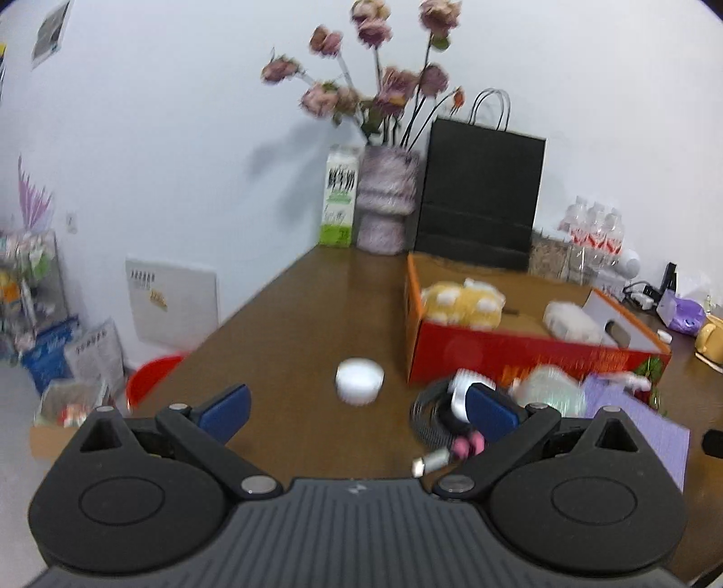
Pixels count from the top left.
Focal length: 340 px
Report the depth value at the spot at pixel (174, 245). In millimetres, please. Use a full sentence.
From the lens, the spot at pixel (174, 245) is about 971 millimeters away.
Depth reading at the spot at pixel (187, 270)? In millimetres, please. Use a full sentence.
By my estimate, the spot at pixel (187, 270) is 988 millimeters from the camera.
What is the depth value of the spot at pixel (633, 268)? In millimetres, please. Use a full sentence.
From the lens, the spot at pixel (633, 268) is about 687 millimeters away.
